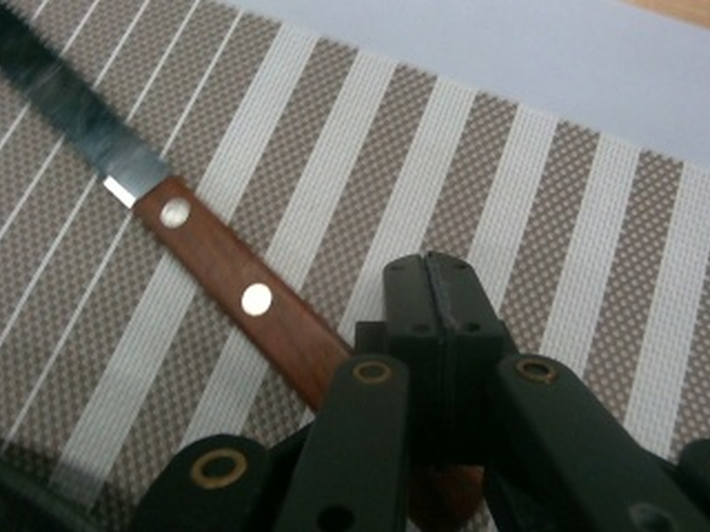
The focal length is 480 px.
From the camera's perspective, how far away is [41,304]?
0.11 metres

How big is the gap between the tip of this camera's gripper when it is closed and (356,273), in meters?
0.01

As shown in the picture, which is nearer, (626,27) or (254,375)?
(254,375)

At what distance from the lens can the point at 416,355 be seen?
0.243 feet

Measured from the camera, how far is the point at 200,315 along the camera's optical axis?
0.11 m

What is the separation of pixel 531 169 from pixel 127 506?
120 millimetres

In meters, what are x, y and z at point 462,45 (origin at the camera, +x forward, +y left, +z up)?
(0.131, -0.030, 0.061)

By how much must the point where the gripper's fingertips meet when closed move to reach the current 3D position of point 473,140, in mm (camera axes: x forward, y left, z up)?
(11, -16, 39)

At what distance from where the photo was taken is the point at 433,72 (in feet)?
0.42

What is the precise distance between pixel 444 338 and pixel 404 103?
75mm

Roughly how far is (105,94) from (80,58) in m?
0.01

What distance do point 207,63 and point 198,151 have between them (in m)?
0.03

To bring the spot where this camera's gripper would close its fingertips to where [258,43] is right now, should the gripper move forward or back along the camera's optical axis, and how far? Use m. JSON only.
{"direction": "forward", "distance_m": 0.019}

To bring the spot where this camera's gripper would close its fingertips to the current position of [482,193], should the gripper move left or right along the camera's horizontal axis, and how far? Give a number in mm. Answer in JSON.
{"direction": "right", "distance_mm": 18}

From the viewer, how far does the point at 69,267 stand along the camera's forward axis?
11.6 centimetres

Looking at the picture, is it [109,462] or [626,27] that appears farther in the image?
[626,27]

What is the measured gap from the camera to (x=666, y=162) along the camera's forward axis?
0.12 meters

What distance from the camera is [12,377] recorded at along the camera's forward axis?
0.11 metres

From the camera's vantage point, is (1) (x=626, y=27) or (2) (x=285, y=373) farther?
(1) (x=626, y=27)

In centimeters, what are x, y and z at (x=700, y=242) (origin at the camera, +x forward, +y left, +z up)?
(11.5, -8.6, 0.6)

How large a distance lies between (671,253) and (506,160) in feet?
0.15

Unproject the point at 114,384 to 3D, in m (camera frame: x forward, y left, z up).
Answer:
(0.109, 0.053, -0.026)

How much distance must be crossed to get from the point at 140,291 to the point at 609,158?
4.74 inches

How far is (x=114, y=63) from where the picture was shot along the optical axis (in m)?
0.13

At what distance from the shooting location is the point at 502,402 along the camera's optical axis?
0.07 m
